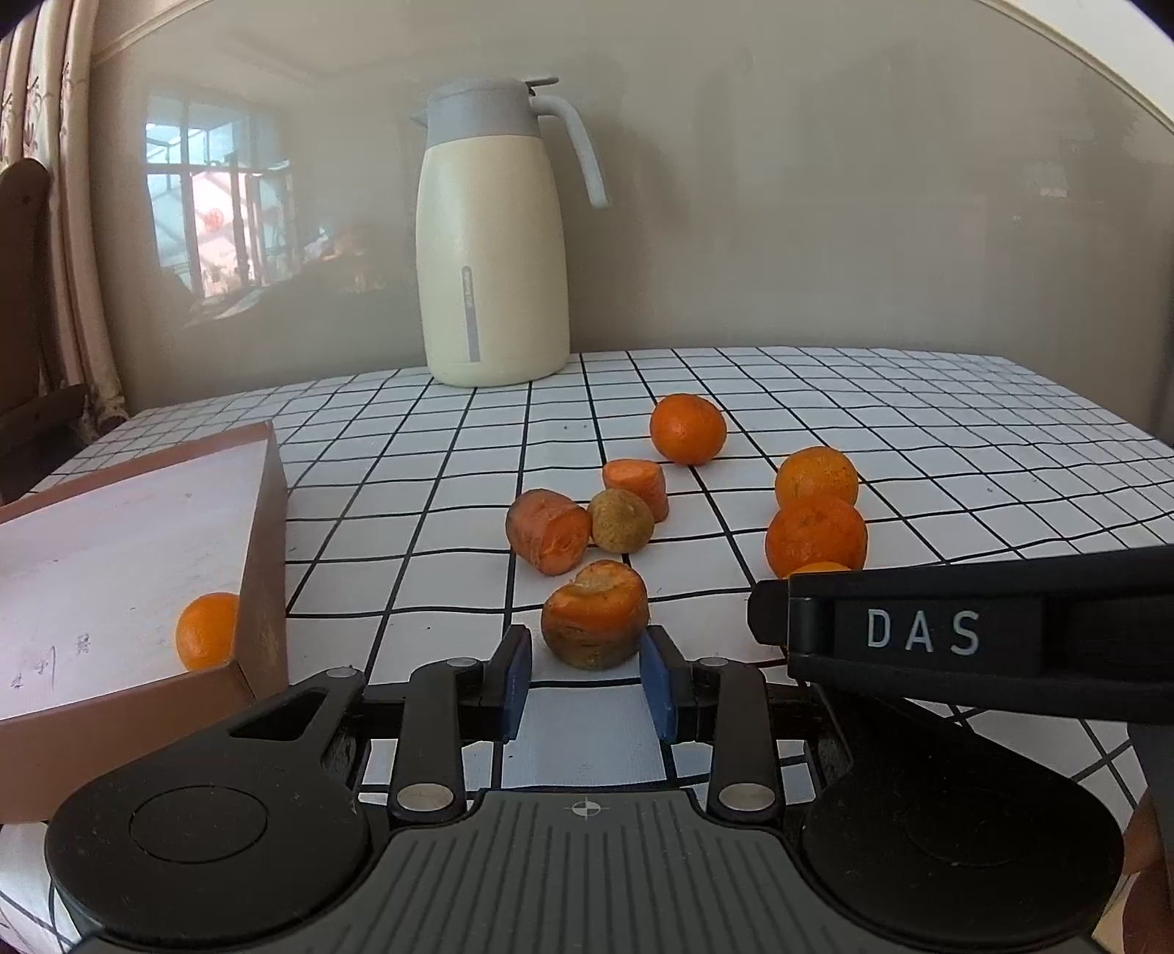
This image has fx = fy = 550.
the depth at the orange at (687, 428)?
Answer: 284 millimeters
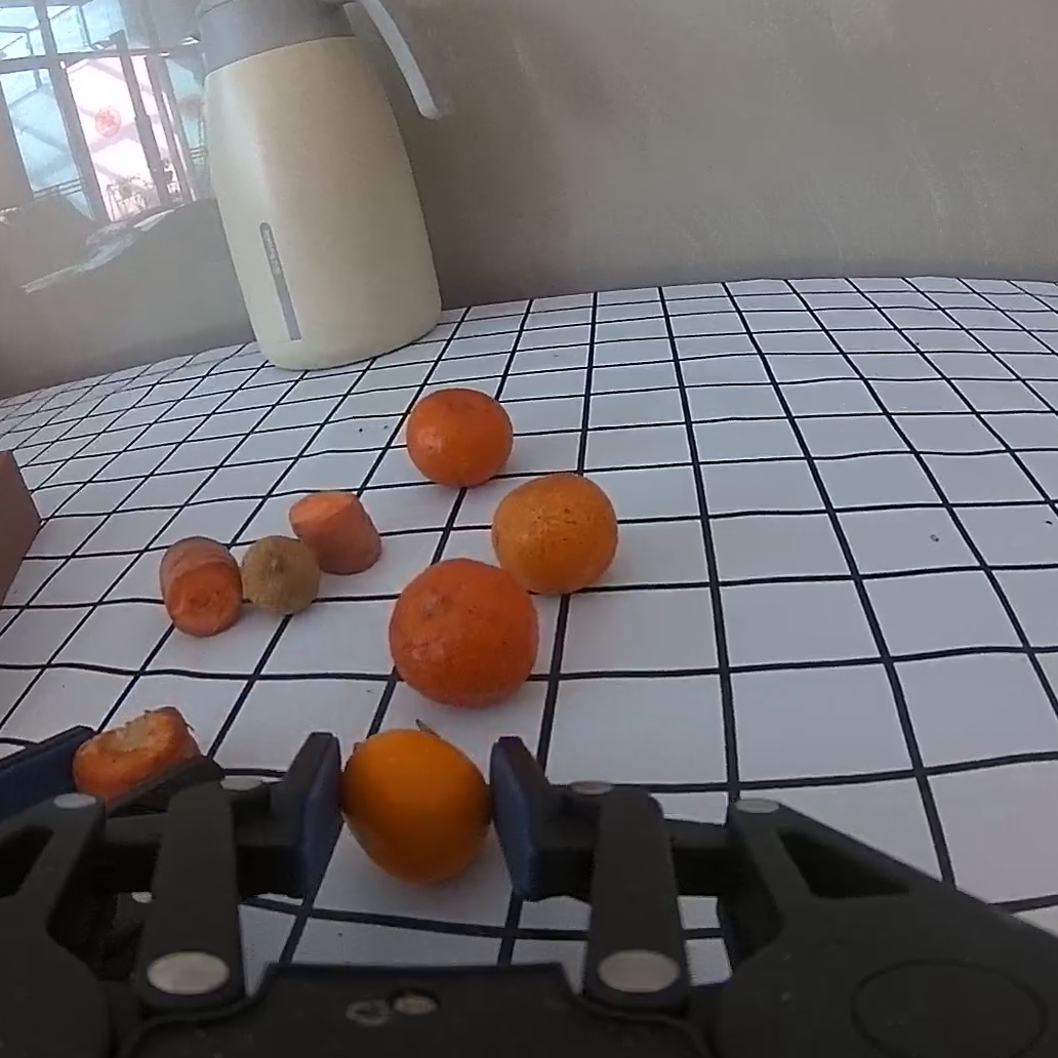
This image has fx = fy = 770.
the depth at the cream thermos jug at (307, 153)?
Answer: 414 millimeters
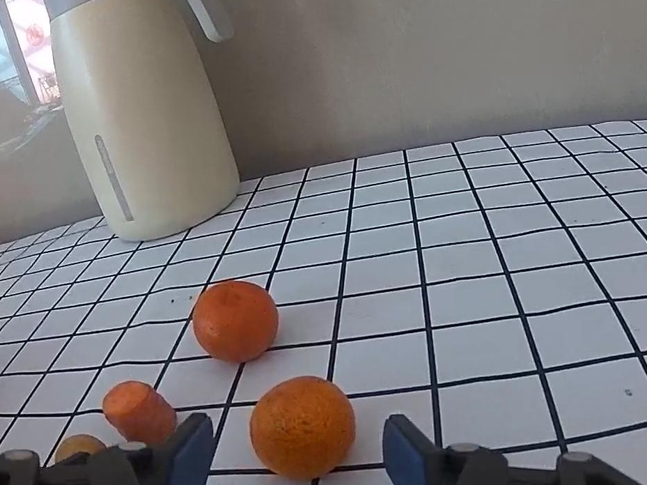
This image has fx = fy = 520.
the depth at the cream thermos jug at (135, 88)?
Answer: 376 millimeters
